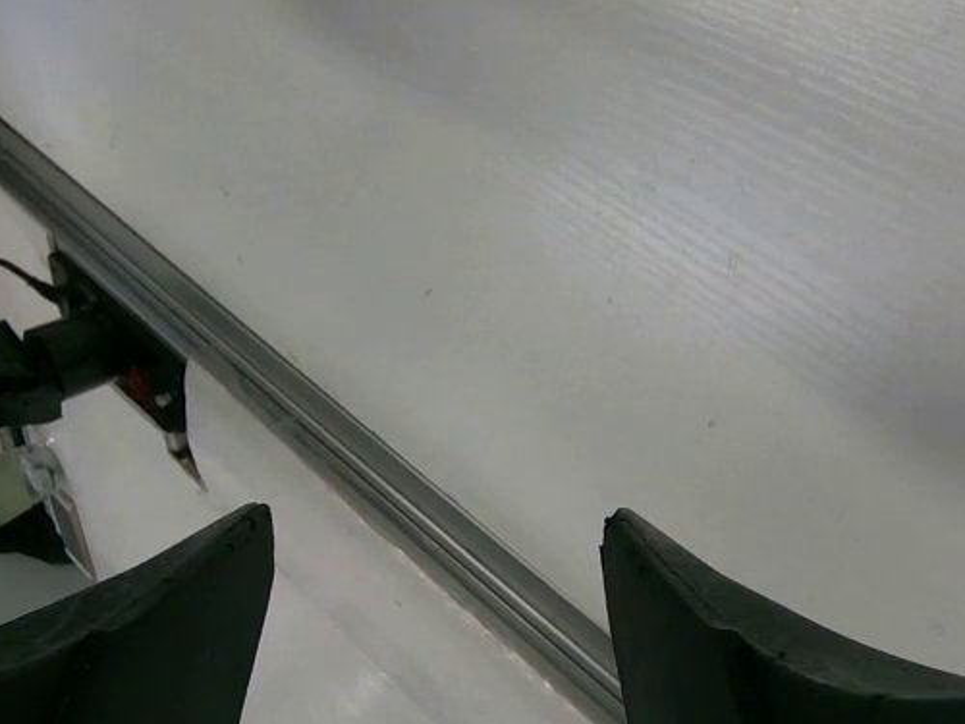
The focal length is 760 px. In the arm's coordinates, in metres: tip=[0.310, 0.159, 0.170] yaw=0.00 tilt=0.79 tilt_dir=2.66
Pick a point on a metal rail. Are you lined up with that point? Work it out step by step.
Metal rail: pixel (429, 526)
Where the gripper would land if lowered vertically: (766, 303)
Gap right in the image ≈ -0.166 m
Gap up in the image ≈ -0.183 m
Image right, in the arm's axes = (cos(yaw), sin(yaw)) = (cos(0.00), sin(0.00)) = (1.000, 0.000)
Image up, in the arm's axes = (-sin(yaw), cos(yaw)) = (0.000, 1.000)
Move = gap right × image right + gap up × image up = -0.166 × (1.000, 0.000) + (-0.183) × (0.000, 1.000) = (-0.166, -0.183) m
Goal = tip + move = (0.310, 0.159) + (-0.166, -0.183) = (0.144, -0.024) m
Distance to move = √((-0.166)² + (-0.183)²) = 0.247 m
Lined up (within 0.02 m)? 0.247 ≥ 0.02, so no
